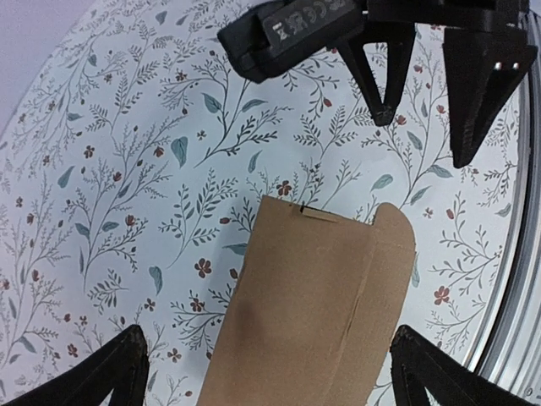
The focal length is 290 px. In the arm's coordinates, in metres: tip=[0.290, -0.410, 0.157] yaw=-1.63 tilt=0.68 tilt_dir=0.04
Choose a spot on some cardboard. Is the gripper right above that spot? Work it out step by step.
Cardboard: at (313, 315)
Where the gripper would land: (280, 308)
Error right in the picture ≈ 0.023 m
Error up in the picture ≈ -0.006 m
Picture right, in the arm's axes = (cos(yaw), sin(yaw)) = (cos(-1.63), sin(-1.63)) = (-0.059, -0.998)
Picture up, in the arm's axes = (-sin(yaw), cos(yaw)) = (0.998, -0.059)
Move = error right * picture right + error up * picture up = 0.023 * (-0.059, -0.998) + (-0.006) * (0.998, -0.059) = (-0.007, -0.023) m
New position = tip + move = (0.290, -0.410) + (-0.007, -0.023) = (0.283, -0.433) m
Length of the move = sqrt((-0.007)^2 + (-0.023)^2) = 0.024 m
Lined up (within 0.02 m)? 0.024 >= 0.02, so no
